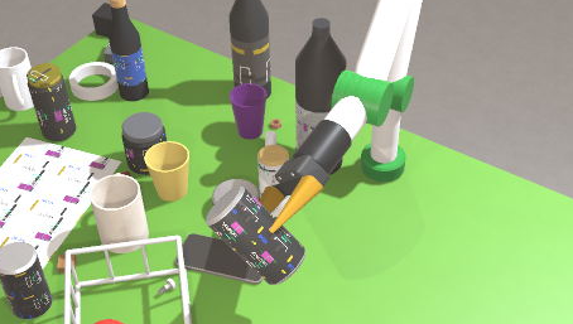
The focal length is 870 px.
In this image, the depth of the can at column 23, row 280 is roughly one hundred thirty-two centimetres.
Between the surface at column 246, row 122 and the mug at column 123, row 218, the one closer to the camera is the mug at column 123, row 218.
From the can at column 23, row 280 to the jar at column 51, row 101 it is forty-three centimetres.
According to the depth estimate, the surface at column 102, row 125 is one hundred seventy-four centimetres from the camera.
